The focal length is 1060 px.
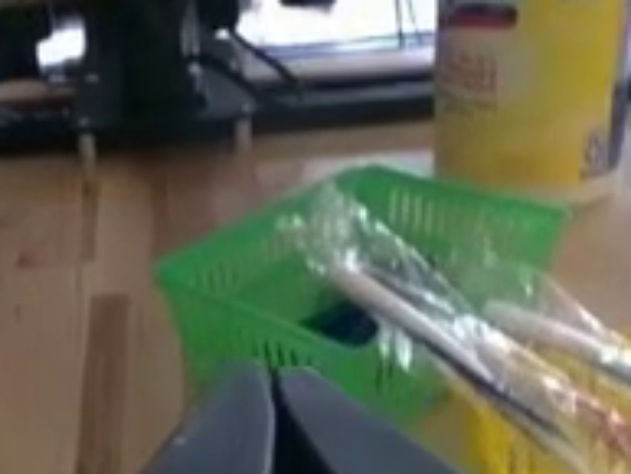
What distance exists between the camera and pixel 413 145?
0.718m

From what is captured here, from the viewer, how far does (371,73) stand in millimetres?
805

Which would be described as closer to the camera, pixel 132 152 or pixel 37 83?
pixel 132 152

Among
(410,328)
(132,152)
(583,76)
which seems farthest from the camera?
(132,152)

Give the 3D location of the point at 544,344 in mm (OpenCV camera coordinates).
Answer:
(70, 34, 345)

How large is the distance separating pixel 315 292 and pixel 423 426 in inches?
4.27

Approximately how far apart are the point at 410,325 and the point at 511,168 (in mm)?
277

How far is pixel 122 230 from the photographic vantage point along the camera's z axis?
1.983 feet

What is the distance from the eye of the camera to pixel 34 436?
42.3 centimetres

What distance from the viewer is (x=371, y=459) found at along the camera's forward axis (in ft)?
0.273

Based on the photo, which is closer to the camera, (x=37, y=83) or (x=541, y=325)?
(x=541, y=325)

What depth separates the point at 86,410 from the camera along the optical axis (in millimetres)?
440

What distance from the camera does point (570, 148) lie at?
0.593 meters

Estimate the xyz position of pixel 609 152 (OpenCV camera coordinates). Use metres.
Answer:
(0.160, -0.047, 0.610)

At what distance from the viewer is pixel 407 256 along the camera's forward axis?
35.3 cm

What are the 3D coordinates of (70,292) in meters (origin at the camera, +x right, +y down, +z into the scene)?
(-0.127, 0.029, 0.538)

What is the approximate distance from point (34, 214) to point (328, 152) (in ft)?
0.655

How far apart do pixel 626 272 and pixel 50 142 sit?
39.5cm

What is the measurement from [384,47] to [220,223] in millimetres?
314

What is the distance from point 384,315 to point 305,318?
163 millimetres

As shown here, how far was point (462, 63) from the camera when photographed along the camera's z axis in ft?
1.927

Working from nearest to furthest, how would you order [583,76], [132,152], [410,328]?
[410,328]
[583,76]
[132,152]

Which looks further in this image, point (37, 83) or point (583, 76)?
point (37, 83)
